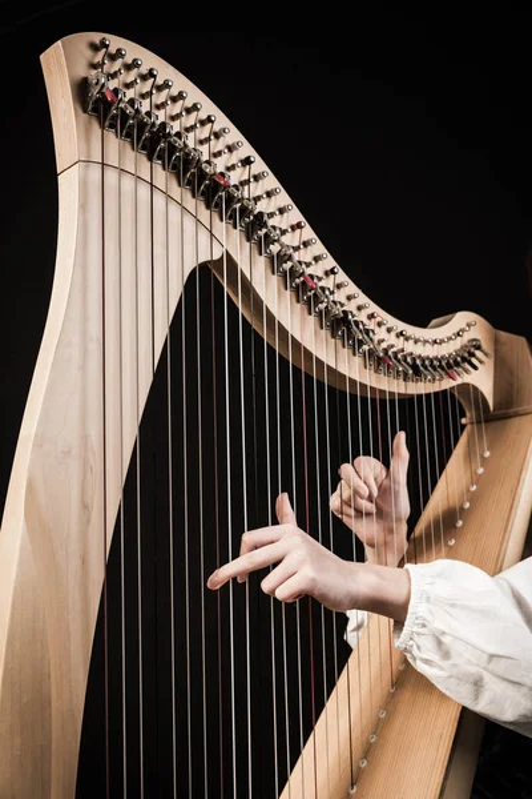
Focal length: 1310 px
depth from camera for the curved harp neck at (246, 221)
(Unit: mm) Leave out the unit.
1549
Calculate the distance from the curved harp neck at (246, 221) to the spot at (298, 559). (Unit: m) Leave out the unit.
0.415
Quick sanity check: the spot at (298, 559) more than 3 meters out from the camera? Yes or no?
No.
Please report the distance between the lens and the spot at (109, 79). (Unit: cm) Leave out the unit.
131.4
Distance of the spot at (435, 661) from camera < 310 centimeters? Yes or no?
Yes.
